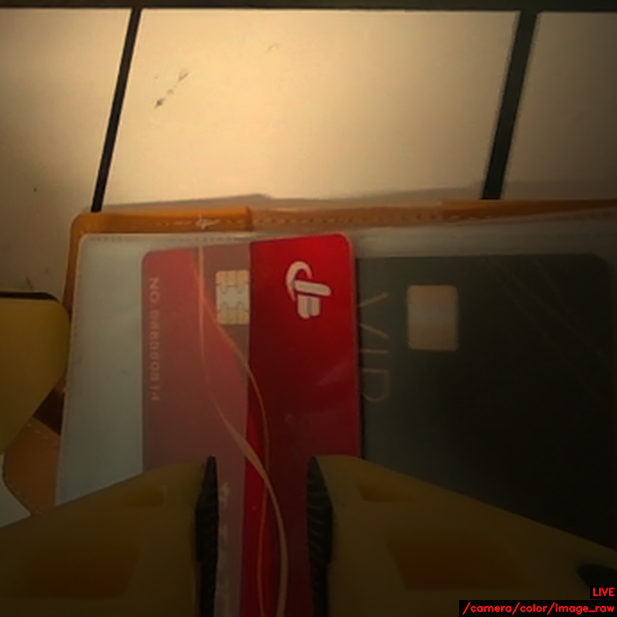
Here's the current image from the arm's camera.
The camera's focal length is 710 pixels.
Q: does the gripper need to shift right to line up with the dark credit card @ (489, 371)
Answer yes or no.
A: yes
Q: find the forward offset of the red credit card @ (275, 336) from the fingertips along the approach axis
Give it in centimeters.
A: approximately 4.6 centimetres
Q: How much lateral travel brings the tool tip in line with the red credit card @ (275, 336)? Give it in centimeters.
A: 0.3 centimetres right
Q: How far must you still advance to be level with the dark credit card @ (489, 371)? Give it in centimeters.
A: approximately 2.8 centimetres
